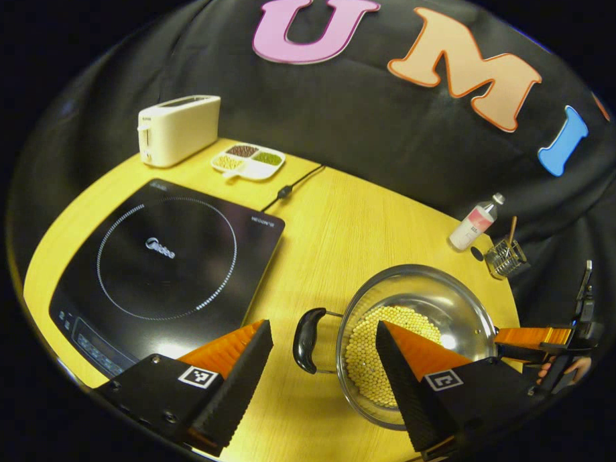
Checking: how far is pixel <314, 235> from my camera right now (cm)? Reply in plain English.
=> Seen from the camera, pixel <314, 235> lies at a depth of 37.4 cm.
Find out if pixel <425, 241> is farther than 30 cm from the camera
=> Yes.
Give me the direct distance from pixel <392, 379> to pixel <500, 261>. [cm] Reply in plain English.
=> Pixel <392, 379> and pixel <500, 261> sit about 55.6 cm from each other.
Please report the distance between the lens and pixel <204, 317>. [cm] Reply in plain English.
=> Pixel <204, 317> is at a depth of 18.9 cm.
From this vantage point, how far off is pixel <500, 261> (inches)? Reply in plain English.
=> In this image, the depth of pixel <500, 261> is roughly 15.5 in.
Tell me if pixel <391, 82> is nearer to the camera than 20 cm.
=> No.
